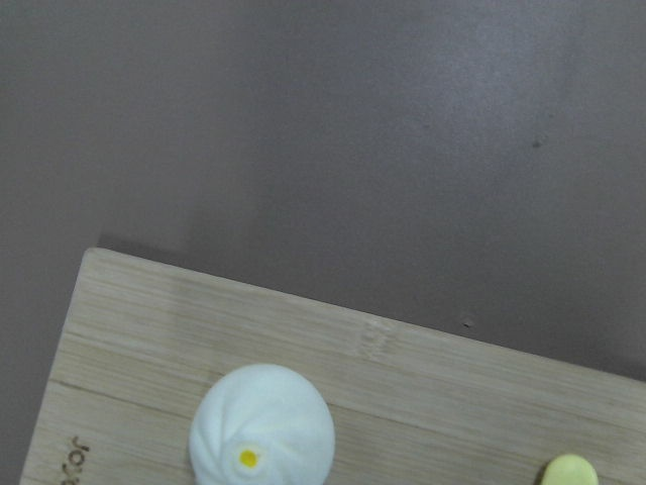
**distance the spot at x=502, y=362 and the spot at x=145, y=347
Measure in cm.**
~15.6 cm

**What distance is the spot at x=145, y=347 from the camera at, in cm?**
Roughly 20.8 cm from the viewpoint.

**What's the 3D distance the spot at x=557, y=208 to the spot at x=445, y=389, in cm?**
My estimate is 10.3 cm.

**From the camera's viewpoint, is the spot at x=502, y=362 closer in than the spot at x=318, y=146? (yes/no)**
yes

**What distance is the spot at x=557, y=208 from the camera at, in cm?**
Estimated at 22.5 cm.

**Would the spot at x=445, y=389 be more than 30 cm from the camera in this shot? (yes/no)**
no

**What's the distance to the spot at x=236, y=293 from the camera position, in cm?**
20.9 cm from the camera.

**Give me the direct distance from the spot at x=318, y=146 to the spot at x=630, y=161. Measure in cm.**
Close to 15.1 cm.

